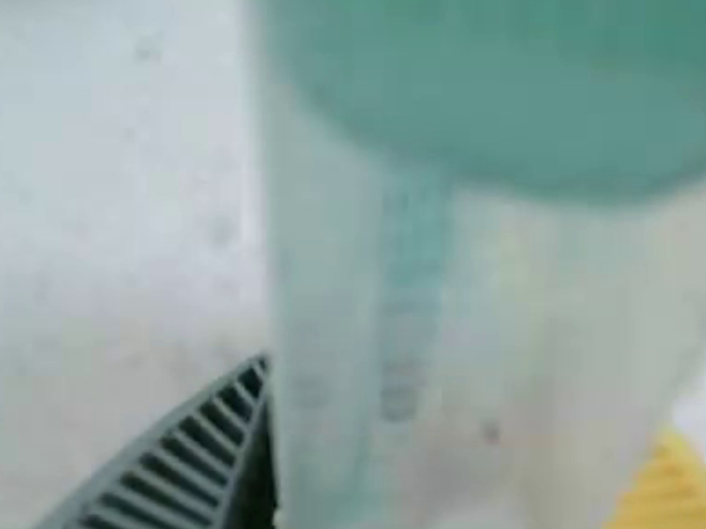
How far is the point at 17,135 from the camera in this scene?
1.105ft

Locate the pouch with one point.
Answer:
(498, 311)

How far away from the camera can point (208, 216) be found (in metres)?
0.306

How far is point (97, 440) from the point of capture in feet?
0.826

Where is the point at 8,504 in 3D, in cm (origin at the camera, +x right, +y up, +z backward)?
(-9.8, -6.8, -24.2)

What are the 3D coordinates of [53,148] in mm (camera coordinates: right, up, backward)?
(-121, 47, -332)

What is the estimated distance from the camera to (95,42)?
1.226ft

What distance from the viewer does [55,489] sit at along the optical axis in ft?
0.800

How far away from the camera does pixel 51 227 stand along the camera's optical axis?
305 millimetres

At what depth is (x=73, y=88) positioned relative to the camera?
1.163ft

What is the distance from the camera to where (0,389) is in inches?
10.43
